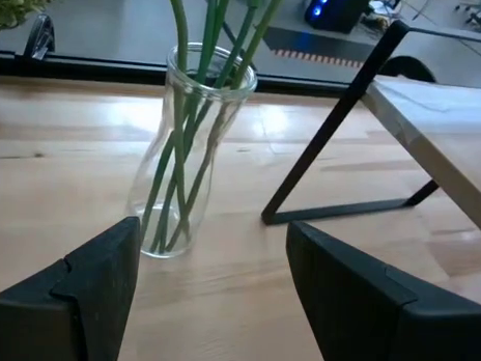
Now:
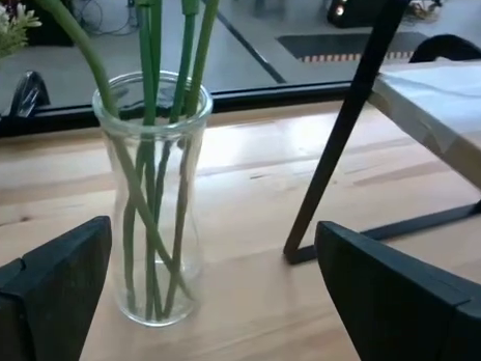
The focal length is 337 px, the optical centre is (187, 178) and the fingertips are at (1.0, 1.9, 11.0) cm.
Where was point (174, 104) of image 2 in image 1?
[220, 76]
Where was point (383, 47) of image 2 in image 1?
[380, 62]
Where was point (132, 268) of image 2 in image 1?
[152, 206]
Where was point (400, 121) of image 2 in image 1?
[382, 119]
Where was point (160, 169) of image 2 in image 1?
[196, 124]
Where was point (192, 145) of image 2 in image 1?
[225, 112]
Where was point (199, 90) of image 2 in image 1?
[246, 69]
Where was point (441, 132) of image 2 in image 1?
[409, 130]
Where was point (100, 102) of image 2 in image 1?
[176, 57]
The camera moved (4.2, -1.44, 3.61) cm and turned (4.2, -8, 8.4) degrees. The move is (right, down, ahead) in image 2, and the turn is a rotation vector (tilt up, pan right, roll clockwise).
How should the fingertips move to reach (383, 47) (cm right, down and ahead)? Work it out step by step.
Same point in image 1: (380, 62)
Lens distortion: small
With the camera's turn undone = (380, 62) rotated by (-4.2, 8, -8.4) degrees = (422, 48)
Parallax in x = 422 - 383 = 39 px
Pixels from centre = 422 - 187 = 235 px
Depth = (focal length * move right - pixels from centre * move ahead) / parallax = (337 * 4.2 - 235 * 3.61) / 39 = (1415.4 - 848.35) / 39 = 567.05 / 39 = 14.5 cm
Right of the camera = (x - centre x) * depth / focal length = (383 - 187) * 14.5 / 337 = 8.4 cm
Down from the camera = (y - centre y) * depth / focal length = (47 - 178) * 14.5 / 337 = -5.6 cm
Offset = (right, down, depth) - fingertips = (8.4, -5.6, 14.5) - (1.0, 1.9, 11.0) = (7.4, -7.5, 3.5) cm
Between the fingers? no
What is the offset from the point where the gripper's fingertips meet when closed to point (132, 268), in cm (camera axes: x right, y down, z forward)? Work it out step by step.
Same point in image 1: (152, 206)
Lens distortion: small
With the camera's turn undone = (152, 206) rotated by (-4.2, 8, -8.4) degrees = (205, 232)
Parallax in x = 205 - 132 = 73 px
Pixels from centre = 205 - 187 = 18 px
Depth = (focal length * move right - pixels from centre * move ahead) / parallax = (337 * 4.2 - 18 * 3.61) / 73 = (1415.4 - 64.98) / 73 = 1350.42 / 73 = 18.5 cm
Right of the camera = (x - centre x) * depth / focal length = (132 - 187) * 18.5 / 337 = -3.0 cm
Down from the camera = (y - centre y) * depth / focal length = (268 - 178) * 18.5 / 337 = 4.9 cm
Offset = (right, down, depth) - fingertips = (-3.0, 4.9, 18.5) - (1.0, 1.9, 11.0) = (-4.0, 3.0, 7.5) cm
Between the fingers? no
